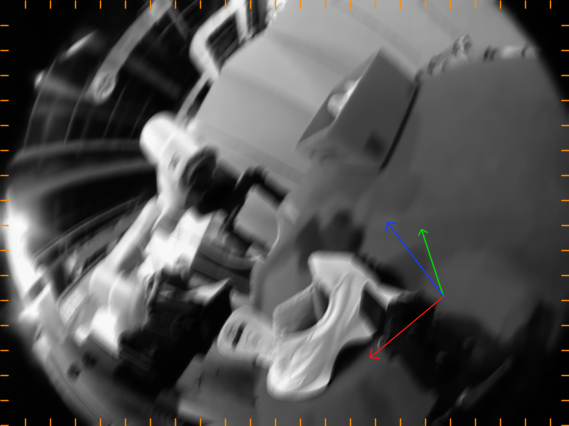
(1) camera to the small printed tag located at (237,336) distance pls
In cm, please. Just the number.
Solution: 20.7
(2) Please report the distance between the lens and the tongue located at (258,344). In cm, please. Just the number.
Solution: 21.3
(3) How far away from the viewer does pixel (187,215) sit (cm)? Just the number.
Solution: 169.5
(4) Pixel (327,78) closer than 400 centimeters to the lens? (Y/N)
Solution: Y
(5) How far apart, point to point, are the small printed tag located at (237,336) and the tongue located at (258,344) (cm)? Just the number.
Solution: 3.3
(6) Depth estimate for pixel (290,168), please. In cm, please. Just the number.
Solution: 191.7
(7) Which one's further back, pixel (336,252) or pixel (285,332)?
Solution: pixel (336,252)
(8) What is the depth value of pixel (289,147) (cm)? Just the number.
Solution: 178.2
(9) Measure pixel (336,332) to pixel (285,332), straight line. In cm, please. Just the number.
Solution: 8.8
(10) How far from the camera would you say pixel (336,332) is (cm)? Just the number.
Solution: 18.3
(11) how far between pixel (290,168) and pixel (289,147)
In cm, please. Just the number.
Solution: 23.3
